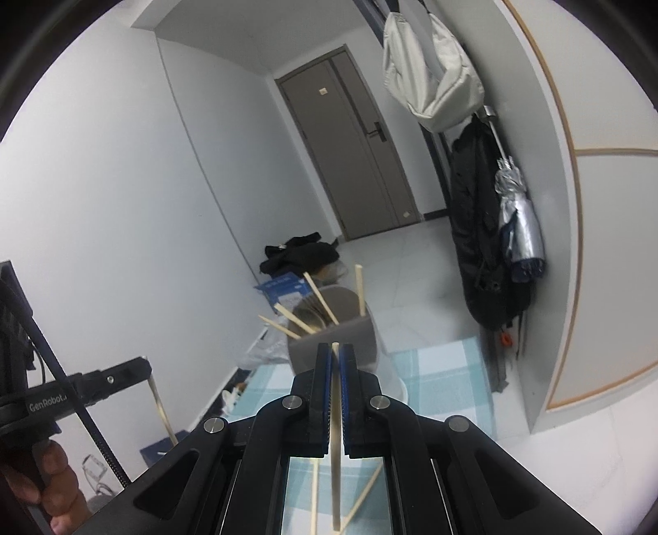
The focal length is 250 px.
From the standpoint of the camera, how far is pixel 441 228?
2.059 metres

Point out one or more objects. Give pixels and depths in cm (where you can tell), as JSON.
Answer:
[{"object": "chopstick", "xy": [337, 473]}, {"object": "holder", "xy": [366, 337], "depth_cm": 28.0}]

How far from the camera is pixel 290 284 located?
4.744 ft

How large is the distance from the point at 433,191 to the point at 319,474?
8.186 ft

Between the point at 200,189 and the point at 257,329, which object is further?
the point at 257,329

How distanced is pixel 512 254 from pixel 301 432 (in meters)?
0.452

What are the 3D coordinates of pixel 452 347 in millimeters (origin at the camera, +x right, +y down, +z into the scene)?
(187, 101, 369)

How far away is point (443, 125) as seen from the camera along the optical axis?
1.257 ft

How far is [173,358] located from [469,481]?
3.842 feet

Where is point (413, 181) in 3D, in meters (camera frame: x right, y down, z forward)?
(0.747, -1.006, 2.263)

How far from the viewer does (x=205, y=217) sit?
47.78 inches

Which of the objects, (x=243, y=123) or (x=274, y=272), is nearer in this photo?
(x=274, y=272)

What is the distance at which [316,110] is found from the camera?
2134 mm

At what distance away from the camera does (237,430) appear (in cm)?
7.0

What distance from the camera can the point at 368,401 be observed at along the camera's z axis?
8.3 cm

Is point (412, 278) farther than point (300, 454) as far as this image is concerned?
Yes

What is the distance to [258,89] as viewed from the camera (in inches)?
73.40

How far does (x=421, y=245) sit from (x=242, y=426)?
199.1cm
